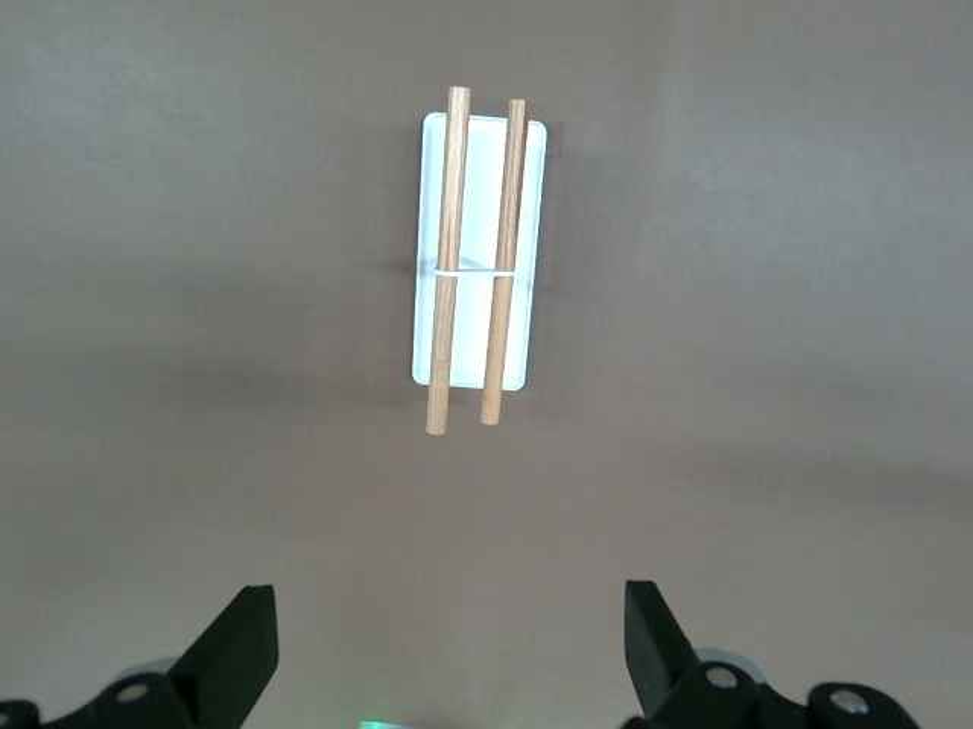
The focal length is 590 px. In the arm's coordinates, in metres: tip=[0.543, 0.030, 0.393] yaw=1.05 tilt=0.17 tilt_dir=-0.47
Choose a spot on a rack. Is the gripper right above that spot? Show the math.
Rack: pixel (476, 325)
Going straight down, the gripper lands at: (475, 336)
Offset right in the image ≈ 0.001 m
Offset up in the image ≈ 0.010 m
Image right, in the arm's axes = (cos(yaw), sin(yaw)) = (cos(1.05), sin(1.05)) = (0.498, 0.867)
Image up, in the arm's axes = (-sin(yaw), cos(yaw)) = (-0.867, 0.498)
Move = offset right * image right + offset up * image up = 0.001 * (0.498, 0.867) + 0.010 * (-0.867, 0.498) = (-0.008, 0.006) m
Target = tip + move = (0.543, 0.030) + (-0.008, 0.006) = (0.535, 0.036) m
Length of the move = sqrt((-0.008)^2 + 0.006^2) = 0.010 m
Lined up (within 0.02 m)? 0.010 < 0.02, so yes
